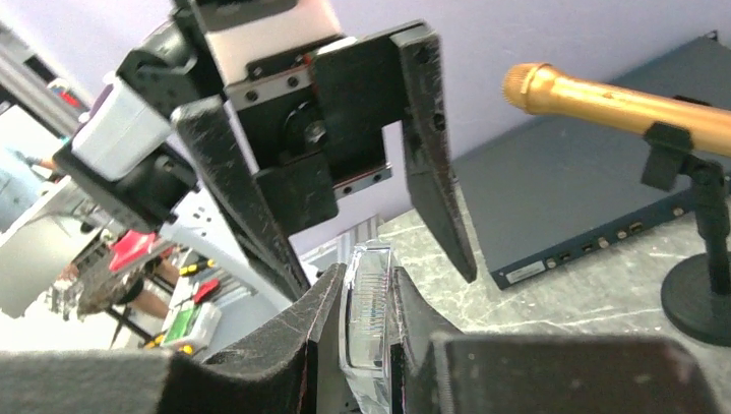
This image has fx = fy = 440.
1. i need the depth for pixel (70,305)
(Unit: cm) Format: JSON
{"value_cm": 168.3}
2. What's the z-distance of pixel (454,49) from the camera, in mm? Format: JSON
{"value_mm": 705}
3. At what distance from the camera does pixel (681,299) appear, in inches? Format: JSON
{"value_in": 17.6}
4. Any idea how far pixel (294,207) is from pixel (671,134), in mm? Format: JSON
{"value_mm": 292}
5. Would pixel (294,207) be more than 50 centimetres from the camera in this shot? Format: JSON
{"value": false}
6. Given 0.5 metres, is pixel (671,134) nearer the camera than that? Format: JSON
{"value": true}
